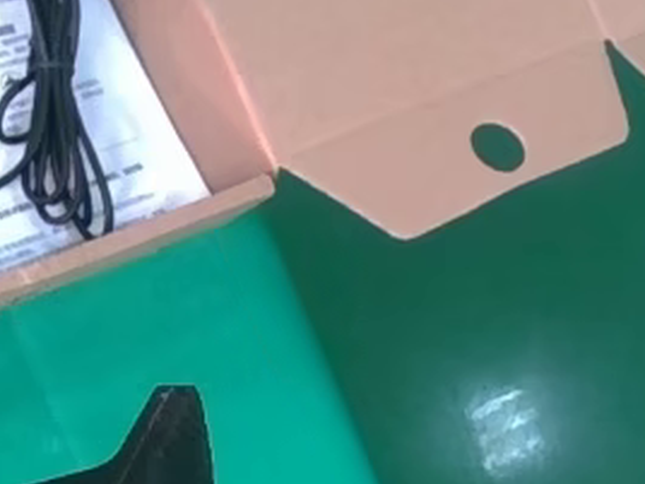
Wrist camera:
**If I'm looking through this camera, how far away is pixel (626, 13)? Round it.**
47 centimetres

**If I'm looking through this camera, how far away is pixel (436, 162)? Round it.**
41 centimetres

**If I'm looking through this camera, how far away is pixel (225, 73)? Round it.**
39 centimetres

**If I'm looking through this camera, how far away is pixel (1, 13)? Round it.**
41 centimetres

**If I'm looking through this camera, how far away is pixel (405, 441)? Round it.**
44 centimetres

